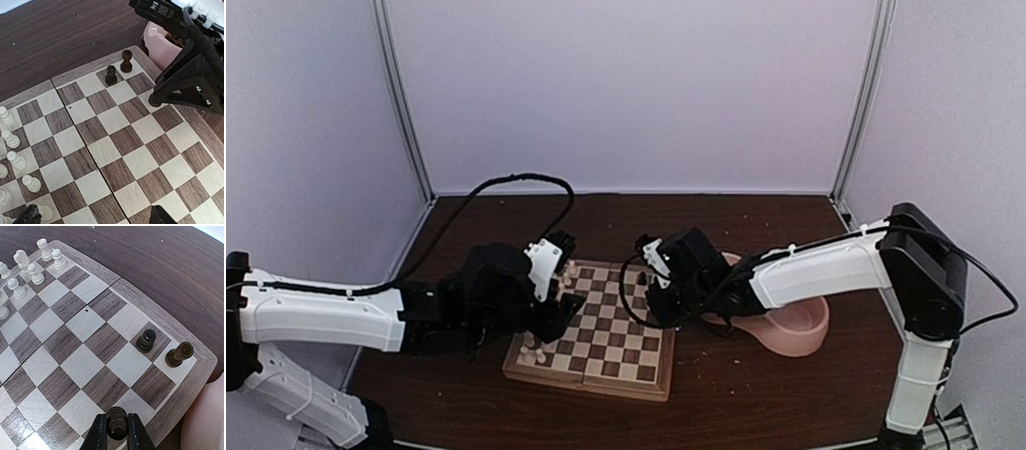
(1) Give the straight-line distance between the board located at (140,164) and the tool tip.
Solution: Around 150mm
